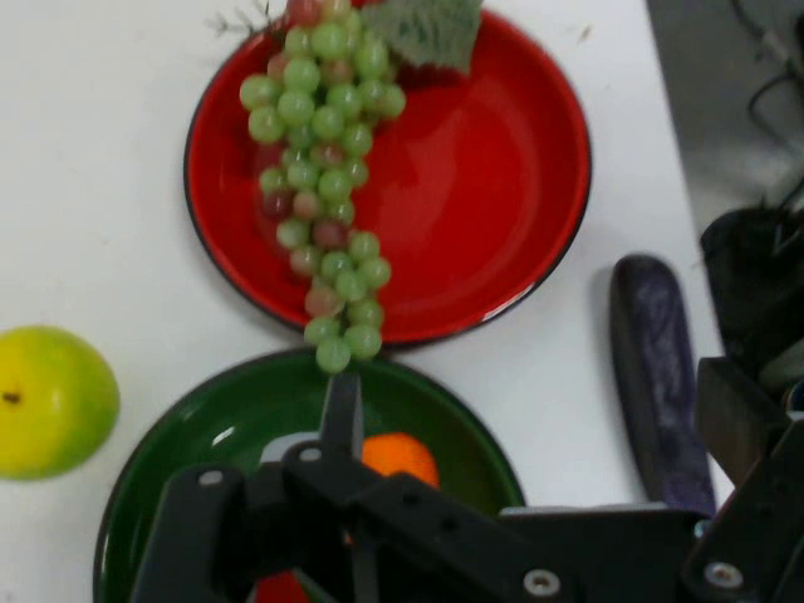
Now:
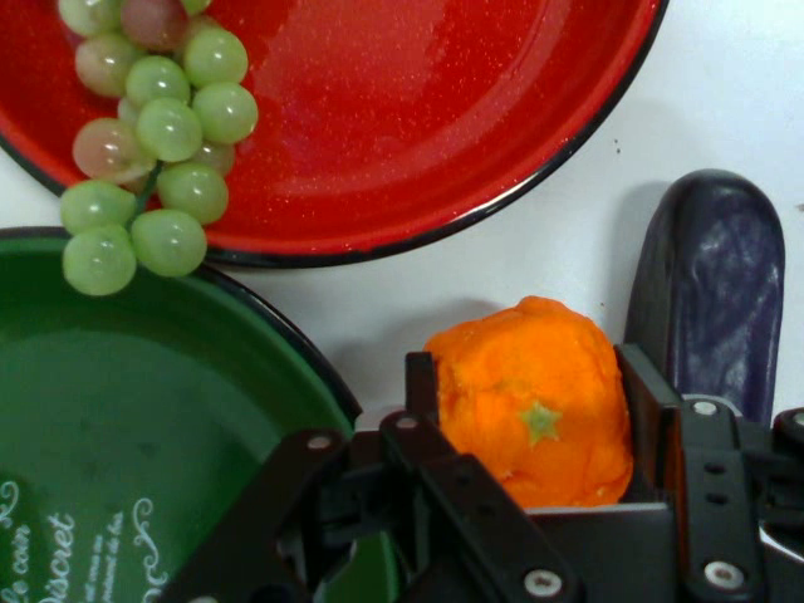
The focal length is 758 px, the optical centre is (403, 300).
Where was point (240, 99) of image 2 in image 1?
[382, 265]
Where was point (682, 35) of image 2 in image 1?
[603, 188]
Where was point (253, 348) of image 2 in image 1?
[410, 394]
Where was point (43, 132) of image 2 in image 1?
[277, 301]
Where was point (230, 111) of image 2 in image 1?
[378, 271]
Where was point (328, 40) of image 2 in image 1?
[411, 227]
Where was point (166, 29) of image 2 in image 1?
[339, 237]
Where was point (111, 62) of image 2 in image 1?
[308, 258]
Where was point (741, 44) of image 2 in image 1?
[636, 187]
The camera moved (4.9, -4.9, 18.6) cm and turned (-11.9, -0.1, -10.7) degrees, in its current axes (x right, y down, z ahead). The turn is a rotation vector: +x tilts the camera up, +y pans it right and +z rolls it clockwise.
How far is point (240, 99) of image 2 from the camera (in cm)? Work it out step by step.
Match in image 1: (382, 265)
Lens distortion: small
Without the rotation = (382, 265) rotated by (11.9, 0.1, 10.7) degrees = (405, 101)
Parallax in x = 405 − 240 = 165 px
Pixels from centre = 405 − 403 = 2 px
Depth = (focal length × move right − pixels from centre × move ahead) / parallax = (758 × 4.9 − 2 × 18.6) / 165 = (3714.2 − 37.2) / 165 = 3677 / 165 = 22.3 cm
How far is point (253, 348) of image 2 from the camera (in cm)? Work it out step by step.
Match in image 1: (410, 394)
Lens distortion: small
Without the rotation = (410, 394) rotated by (11.9, 0.1, 10.7) degrees = (408, 237)
Parallax in x = 408 − 253 = 155 px
Pixels from centre = 408 − 403 = 5 px
Depth = (focal length × move right − pixels from centre × move ahead) / parallax = (758 × 4.9 − 5 × 18.6) / 155 = (3714.2 − 93) / 155 = 3621.2 / 155 = 23.4 cm
